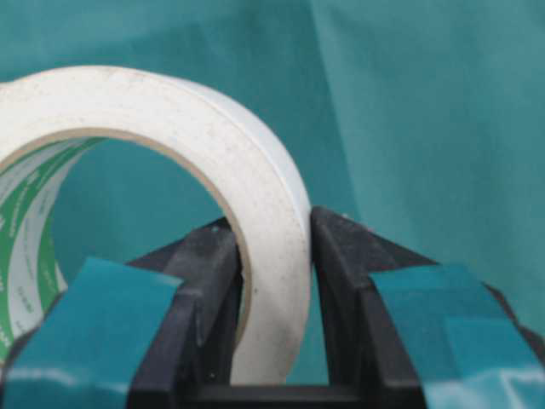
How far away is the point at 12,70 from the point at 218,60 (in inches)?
5.41

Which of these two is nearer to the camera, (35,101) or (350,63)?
(35,101)

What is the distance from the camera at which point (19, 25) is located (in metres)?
0.361

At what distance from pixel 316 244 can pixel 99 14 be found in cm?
28.8

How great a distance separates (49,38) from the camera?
359 millimetres

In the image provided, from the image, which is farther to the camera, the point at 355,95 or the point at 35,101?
the point at 355,95

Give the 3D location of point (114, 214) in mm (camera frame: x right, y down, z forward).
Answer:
(-93, 8, 342)

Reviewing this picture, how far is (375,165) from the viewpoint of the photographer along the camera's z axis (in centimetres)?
33.9

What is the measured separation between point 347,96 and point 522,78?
11.0 centimetres

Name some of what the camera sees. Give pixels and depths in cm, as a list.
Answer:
- duct tape [214,163]: 12.7 cm

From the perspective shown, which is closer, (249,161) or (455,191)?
(249,161)

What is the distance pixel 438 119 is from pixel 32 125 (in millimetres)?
270

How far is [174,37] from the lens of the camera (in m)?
0.354

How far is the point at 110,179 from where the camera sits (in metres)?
0.344

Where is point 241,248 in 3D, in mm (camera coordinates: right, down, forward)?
(-5, 11, 131)

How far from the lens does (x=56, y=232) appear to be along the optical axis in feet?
1.123

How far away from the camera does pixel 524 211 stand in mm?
330

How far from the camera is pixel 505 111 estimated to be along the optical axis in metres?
0.338
